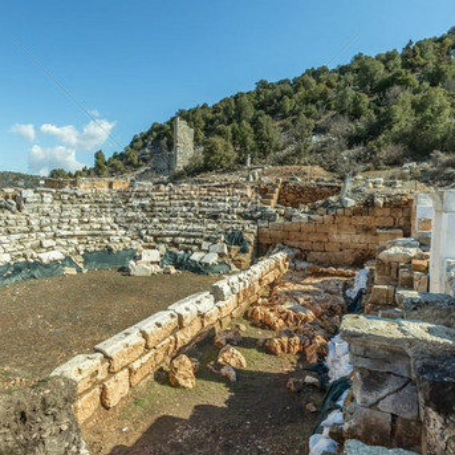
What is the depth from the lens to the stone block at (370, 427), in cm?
235.5
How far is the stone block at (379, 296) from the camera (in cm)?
469.9
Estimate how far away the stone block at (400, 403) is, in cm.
225.4
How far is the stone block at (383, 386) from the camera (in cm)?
235.0
